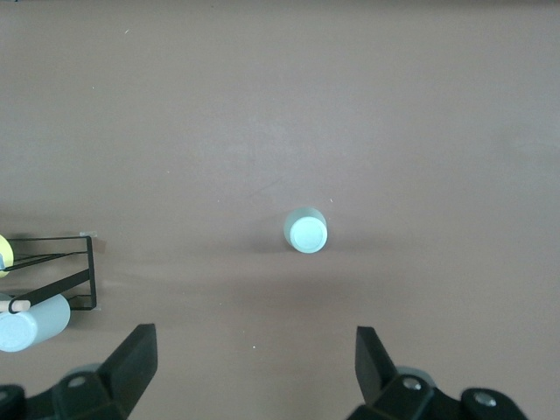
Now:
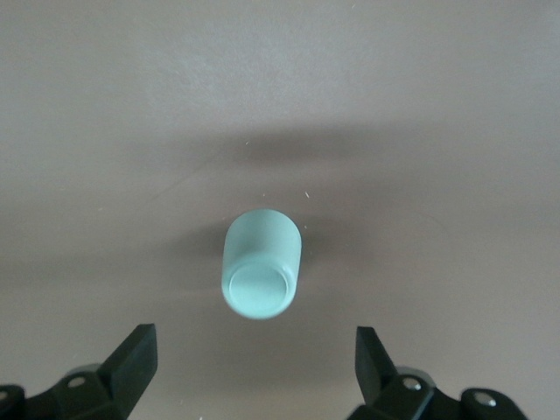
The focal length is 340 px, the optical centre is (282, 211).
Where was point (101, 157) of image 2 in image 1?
[224, 173]
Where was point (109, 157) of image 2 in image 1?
[228, 173]
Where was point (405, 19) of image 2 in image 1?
[383, 117]
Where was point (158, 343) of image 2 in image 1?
[236, 287]
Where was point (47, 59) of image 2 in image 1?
[208, 124]
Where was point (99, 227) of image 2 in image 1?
[215, 211]
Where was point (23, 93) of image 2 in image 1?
[192, 138]
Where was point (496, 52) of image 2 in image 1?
[428, 134]
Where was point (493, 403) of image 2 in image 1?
on the gripper
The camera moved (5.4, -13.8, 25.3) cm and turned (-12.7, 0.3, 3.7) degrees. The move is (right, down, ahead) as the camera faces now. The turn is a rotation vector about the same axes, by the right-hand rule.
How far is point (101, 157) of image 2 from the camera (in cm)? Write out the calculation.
Match in image 1: (224, 173)
Lens distortion: small
With the camera's turn undone = (224, 173) rotated by (12.7, -0.3, -3.7) degrees = (214, 98)
Shift in x = 214 − 101 = 113 px
Pixels from centre = 214 − 282 = -68 px
Depth = (focal length × move right − pixels from centre × move ahead) ÷ shift = (340 × 5.4 − (-68) × 25.3) ÷ 113 = (1836 − (-1720.4)) ÷ 113 = 3556.4 ÷ 113 = 31.5 cm
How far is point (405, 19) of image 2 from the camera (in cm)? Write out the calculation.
Match in image 1: (383, 117)
Lens distortion: small
With the camera's turn undone = (383, 117) rotated by (12.7, -0.3, -3.7) degrees = (381, 22)
Shift in x = 381 − 405 = -24 px
Pixels from centre = 381 − 282 = 99 px
Depth = (focal length × move right − pixels from centre × move ahead) ÷ shift = (340 × 5.4 − 99 × 25.3) ÷ (-24) = (1836 − 2504.7) ÷ (-24) = -668.7 ÷ (-24) = 27.9 cm
